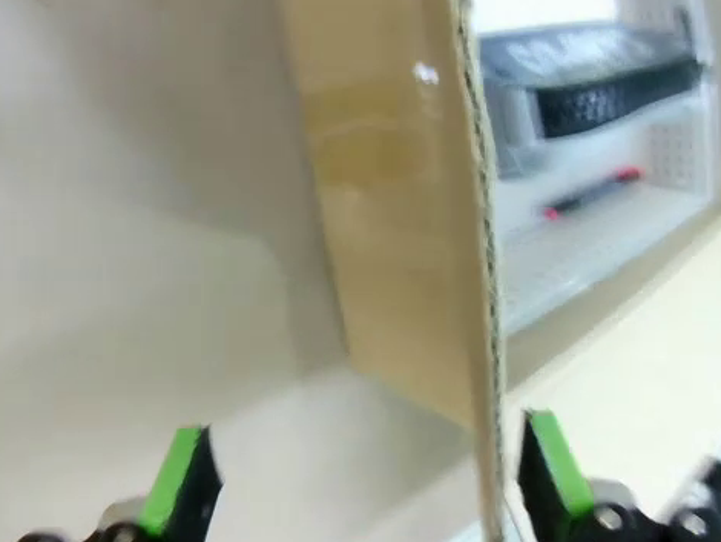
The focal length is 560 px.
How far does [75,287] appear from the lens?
0.740 ft

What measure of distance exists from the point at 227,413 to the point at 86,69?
18.4 cm

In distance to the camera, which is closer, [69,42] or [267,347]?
[69,42]

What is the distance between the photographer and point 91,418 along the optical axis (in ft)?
0.78

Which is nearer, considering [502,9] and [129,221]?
[129,221]

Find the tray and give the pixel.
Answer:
(600,89)

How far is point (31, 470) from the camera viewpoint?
0.23m

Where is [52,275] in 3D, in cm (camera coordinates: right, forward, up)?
(-13.4, 21.8, -0.2)

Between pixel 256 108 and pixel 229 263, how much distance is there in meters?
0.08

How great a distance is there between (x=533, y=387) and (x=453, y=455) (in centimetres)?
15.2

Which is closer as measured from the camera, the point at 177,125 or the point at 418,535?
the point at 177,125

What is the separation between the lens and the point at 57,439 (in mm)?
230

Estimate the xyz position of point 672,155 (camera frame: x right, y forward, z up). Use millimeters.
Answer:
(282, 440, 101)

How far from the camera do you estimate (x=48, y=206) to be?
0.694 feet

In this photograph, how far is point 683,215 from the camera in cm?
40.7

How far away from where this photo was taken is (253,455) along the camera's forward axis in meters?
0.29

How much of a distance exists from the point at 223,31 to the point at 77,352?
164 mm

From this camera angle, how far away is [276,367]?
0.961ft
